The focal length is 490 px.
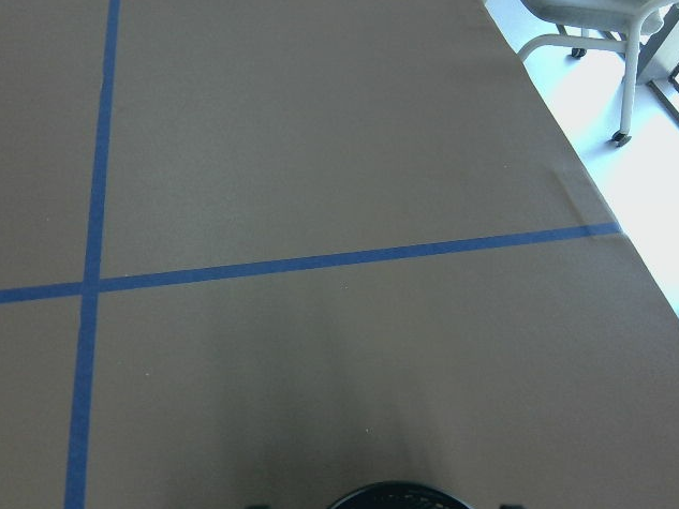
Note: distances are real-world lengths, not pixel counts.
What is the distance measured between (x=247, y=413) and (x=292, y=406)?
0.087ft

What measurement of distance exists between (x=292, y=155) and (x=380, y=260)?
12.0cm

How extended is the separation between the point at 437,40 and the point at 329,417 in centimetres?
41.1

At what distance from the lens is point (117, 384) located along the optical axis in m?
0.292

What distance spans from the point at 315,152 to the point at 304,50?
0.456ft

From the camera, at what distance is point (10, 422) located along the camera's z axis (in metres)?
0.274

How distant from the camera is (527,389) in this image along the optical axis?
1.043ft

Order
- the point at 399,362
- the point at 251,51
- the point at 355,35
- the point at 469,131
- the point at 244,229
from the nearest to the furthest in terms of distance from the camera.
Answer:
the point at 399,362 < the point at 244,229 < the point at 469,131 < the point at 251,51 < the point at 355,35

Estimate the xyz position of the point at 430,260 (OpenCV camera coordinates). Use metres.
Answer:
(0.067, 0.005, 0.365)

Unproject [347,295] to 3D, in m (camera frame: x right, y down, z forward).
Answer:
(0.005, 0.028, 0.341)

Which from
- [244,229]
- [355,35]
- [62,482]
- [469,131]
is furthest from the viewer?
[355,35]

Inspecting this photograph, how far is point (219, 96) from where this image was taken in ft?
1.438

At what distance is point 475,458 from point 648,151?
181.9 cm

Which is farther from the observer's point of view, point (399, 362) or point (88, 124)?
point (88, 124)

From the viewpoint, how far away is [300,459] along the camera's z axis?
0.280 meters

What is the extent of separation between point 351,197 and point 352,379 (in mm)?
148

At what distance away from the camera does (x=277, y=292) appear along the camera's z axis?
1.106 feet

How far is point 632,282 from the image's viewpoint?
14.76 inches

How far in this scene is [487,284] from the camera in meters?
0.359

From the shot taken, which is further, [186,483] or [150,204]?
[150,204]

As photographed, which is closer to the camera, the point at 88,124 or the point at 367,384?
the point at 367,384

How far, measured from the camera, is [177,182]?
0.380 meters

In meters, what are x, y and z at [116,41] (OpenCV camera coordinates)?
(-0.210, -0.201, 0.465)
